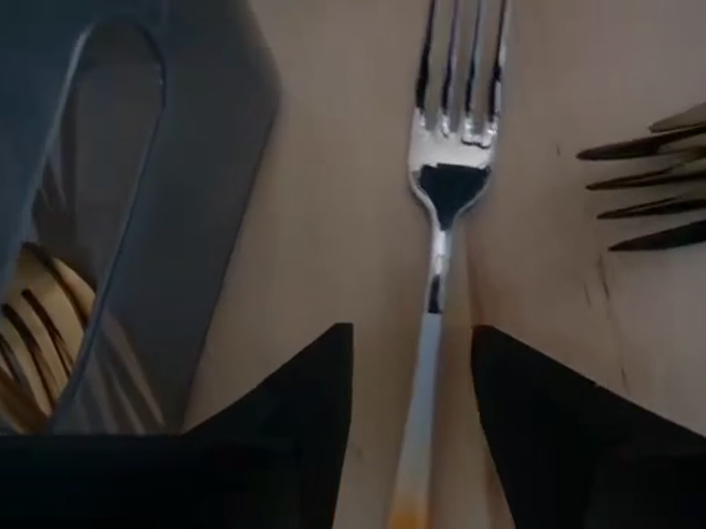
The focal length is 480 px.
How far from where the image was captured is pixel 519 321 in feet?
0.35

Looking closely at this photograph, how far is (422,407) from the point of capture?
0.348 ft

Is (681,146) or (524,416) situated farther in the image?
(681,146)

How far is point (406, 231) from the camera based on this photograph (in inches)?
4.39

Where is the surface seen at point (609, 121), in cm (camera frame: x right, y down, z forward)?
(6.0, -3.4, 10.8)

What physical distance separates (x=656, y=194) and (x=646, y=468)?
78mm

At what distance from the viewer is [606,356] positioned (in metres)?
0.10

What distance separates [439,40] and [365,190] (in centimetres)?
4.1

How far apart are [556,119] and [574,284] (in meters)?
0.04

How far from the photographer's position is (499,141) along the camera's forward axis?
11.1 cm

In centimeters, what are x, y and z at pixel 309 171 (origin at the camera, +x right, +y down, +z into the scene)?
(-1.0, -2.3, 11.6)

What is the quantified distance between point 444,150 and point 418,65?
0.02 meters

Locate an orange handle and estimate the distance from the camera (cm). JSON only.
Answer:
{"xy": [411, 501], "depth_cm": 10.4}

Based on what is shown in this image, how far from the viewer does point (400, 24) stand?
11.8 cm

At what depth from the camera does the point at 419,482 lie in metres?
0.10

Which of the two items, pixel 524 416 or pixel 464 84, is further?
pixel 464 84

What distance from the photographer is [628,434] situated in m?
0.06
